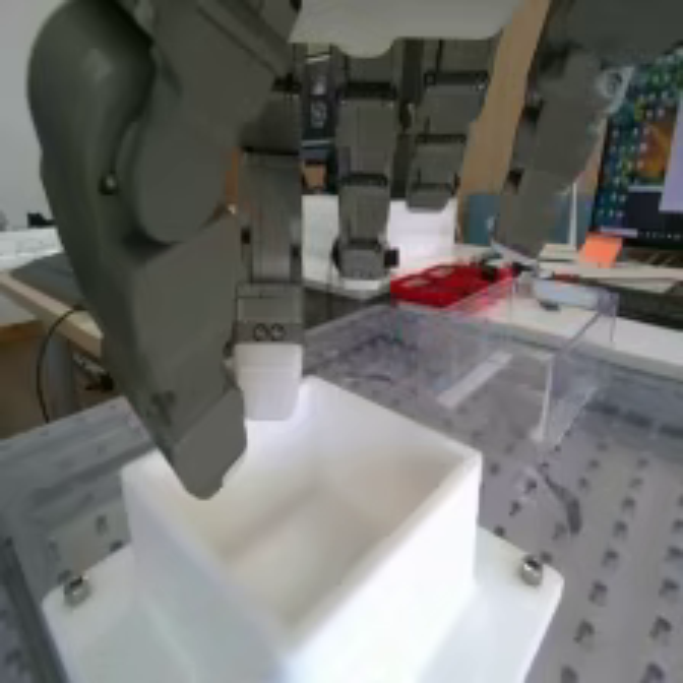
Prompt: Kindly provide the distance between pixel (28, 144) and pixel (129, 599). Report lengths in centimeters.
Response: 319 cm

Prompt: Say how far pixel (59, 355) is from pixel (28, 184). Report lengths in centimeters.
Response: 167 cm

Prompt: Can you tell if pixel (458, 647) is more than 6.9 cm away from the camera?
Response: yes

